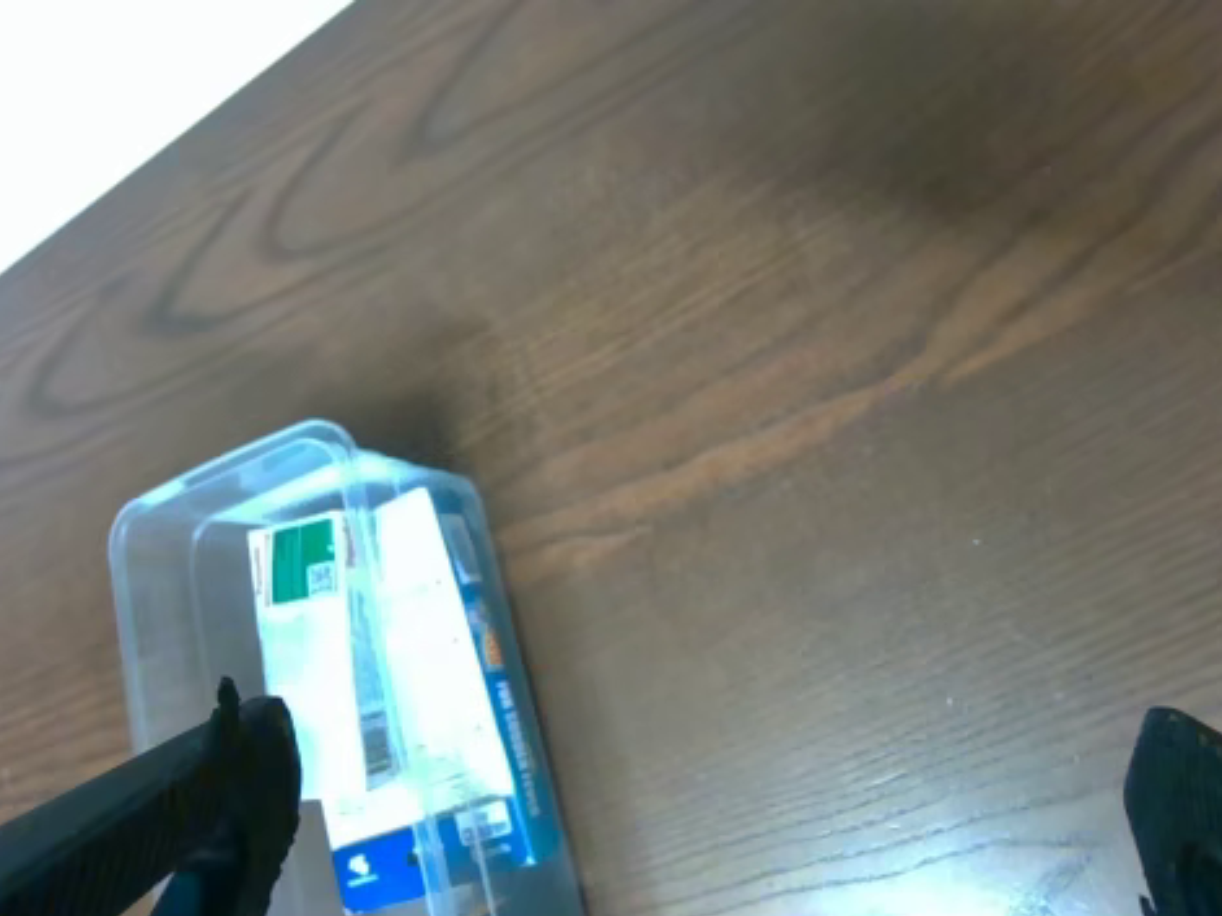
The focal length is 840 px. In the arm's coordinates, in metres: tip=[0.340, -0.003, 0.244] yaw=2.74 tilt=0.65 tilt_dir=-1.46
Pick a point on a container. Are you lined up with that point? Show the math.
Container: pixel (473, 870)
Where the gripper would land if it went straight down: (938, 630)
Offset right in the image ~ -0.180 m
Offset up in the image ~ -0.099 m
Image right, in the arm's axes = (cos(yaw), sin(yaw)) = (cos(2.74), sin(2.74)) = (-0.920, 0.391)
Image up, in the arm's axes = (-sin(yaw), cos(yaw)) = (-0.391, -0.920)
Move = offset right * image right + offset up * image up = -0.180 * (-0.920, 0.391) + (-0.099) * (-0.391, -0.920) = (0.204, 0.021) m
New position = tip + move = (0.340, -0.003) + (0.204, 0.021) = (0.544, 0.018) m
Length of the move = sqrt(0.204**2 + 0.021**2) = 0.205 m
Lined up (within 0.02 m)? 0.205 >= 0.02, so no
